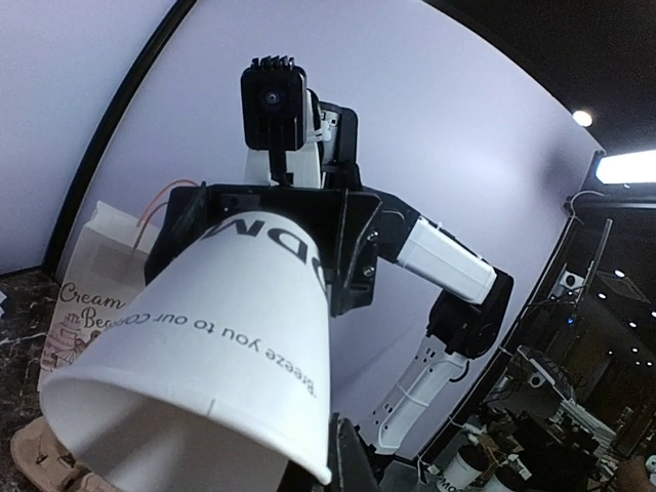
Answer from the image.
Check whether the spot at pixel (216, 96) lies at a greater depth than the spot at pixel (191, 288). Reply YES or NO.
YES

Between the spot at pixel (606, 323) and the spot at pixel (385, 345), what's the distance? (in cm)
549.7 centimeters

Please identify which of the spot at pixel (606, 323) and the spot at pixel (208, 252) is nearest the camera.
The spot at pixel (208, 252)

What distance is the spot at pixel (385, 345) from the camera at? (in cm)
71.5 centimeters

